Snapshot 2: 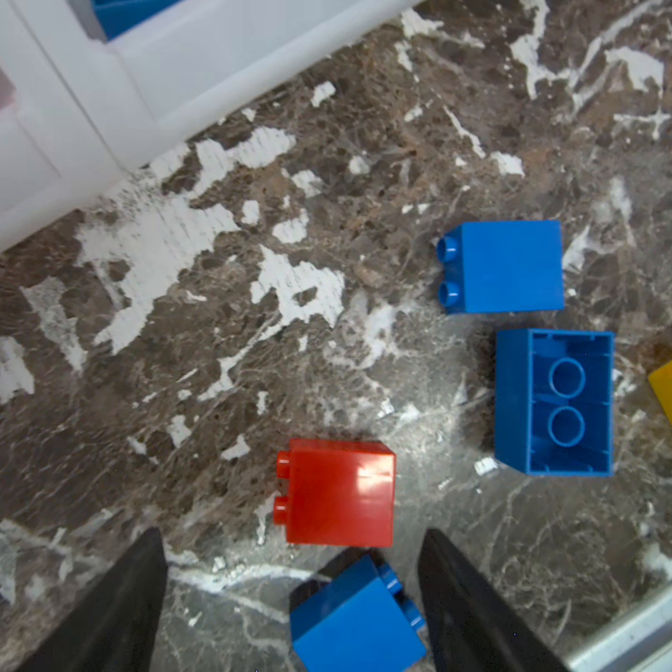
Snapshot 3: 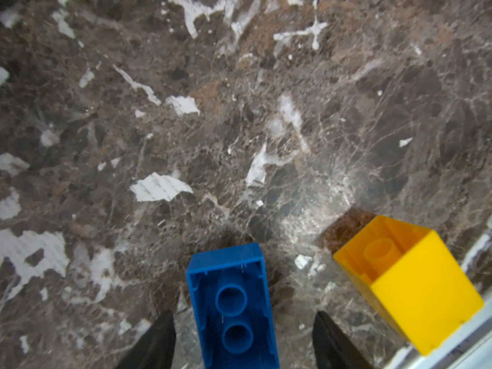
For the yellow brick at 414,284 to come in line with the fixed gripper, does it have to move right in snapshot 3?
No
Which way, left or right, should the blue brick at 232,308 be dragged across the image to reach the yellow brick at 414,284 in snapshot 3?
Right
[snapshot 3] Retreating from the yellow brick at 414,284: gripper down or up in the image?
Down
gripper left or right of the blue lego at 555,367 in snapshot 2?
Left
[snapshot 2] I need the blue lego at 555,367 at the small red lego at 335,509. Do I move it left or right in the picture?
Left
